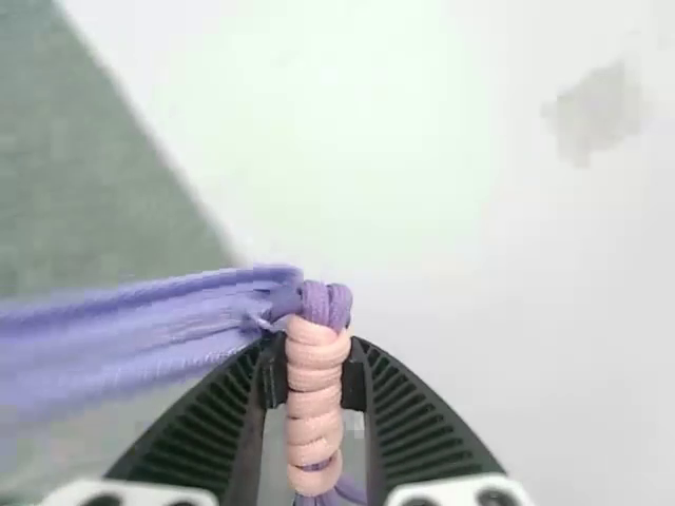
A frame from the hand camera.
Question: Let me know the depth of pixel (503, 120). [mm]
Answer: 399 mm

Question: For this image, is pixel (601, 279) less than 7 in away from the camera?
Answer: No

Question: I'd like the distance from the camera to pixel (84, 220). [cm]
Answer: 40.6 cm

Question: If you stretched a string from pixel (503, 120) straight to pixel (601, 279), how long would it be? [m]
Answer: 0.168 m

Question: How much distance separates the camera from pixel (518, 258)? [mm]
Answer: 436 mm

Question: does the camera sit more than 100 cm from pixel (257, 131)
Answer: No

